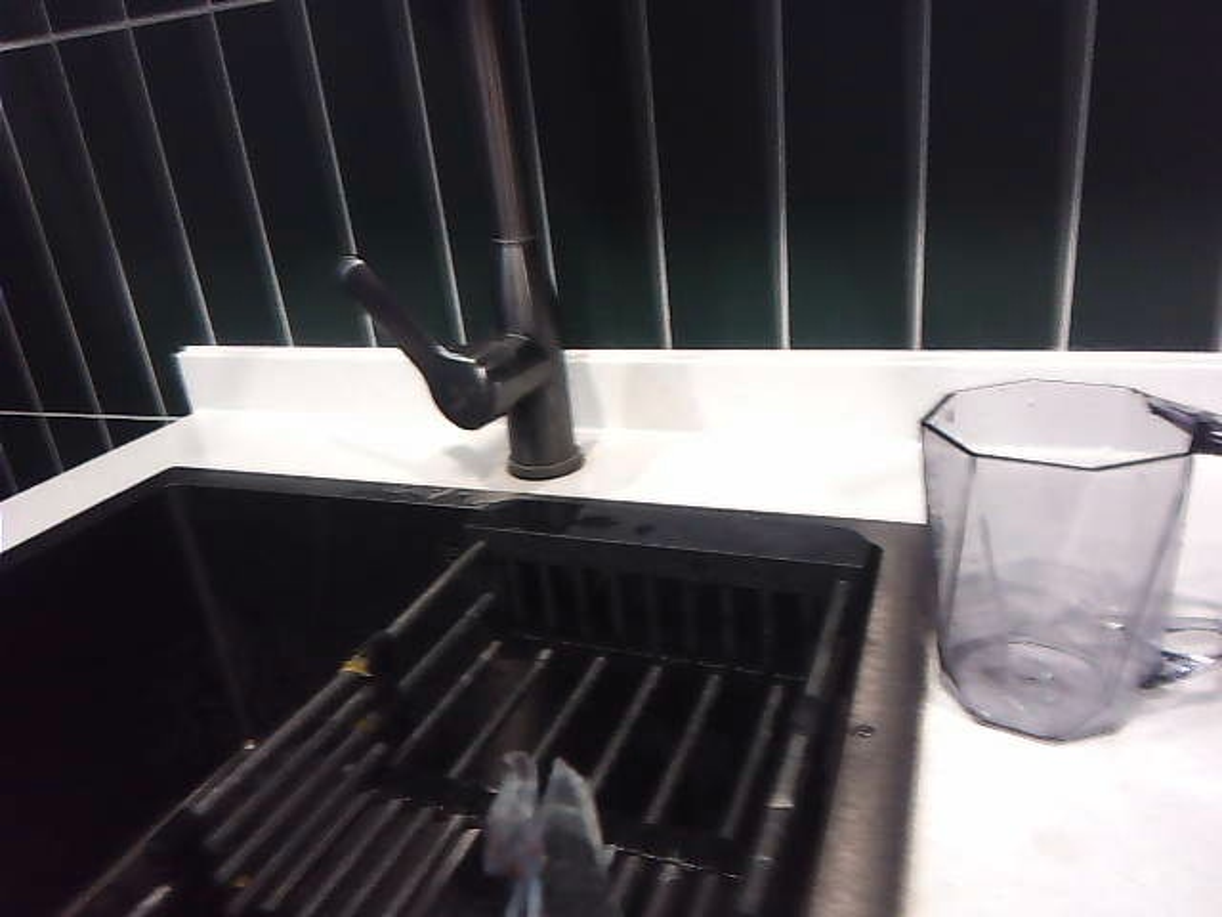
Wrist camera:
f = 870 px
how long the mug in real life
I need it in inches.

4.7

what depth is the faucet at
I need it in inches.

19.0

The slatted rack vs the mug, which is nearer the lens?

mug

